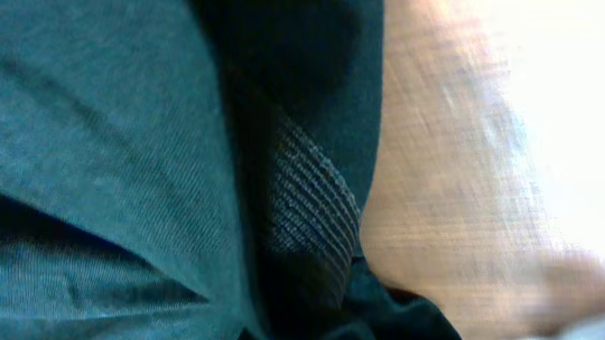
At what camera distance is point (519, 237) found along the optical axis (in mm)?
77

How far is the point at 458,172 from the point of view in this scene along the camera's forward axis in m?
0.07

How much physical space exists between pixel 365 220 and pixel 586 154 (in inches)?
1.70

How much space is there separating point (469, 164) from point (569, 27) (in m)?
0.03

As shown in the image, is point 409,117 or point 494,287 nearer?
point 409,117

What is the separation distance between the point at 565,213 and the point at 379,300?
0.05 metres

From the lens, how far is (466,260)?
83 millimetres

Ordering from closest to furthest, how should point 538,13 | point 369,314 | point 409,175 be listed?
point 538,13 → point 409,175 → point 369,314

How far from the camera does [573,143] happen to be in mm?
63

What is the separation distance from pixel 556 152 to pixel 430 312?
52mm

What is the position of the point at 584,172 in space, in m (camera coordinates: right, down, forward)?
(0.052, 0.001, 0.065)

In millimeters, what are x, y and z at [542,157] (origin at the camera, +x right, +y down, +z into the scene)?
(44, -2, 65)

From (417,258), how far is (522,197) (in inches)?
1.07

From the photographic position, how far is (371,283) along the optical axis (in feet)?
0.30

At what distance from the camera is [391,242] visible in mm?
84

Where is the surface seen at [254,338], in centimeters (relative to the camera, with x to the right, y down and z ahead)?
(-0.8, 3.0, 6.4)

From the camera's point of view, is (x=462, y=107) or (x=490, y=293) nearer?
(x=462, y=107)

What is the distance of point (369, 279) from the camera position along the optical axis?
0.300 feet

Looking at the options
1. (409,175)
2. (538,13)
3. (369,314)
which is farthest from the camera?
(369,314)

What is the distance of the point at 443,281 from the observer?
0.291 feet

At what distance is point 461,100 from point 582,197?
0.03m

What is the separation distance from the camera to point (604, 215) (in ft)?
0.23

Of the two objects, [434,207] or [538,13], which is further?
[434,207]
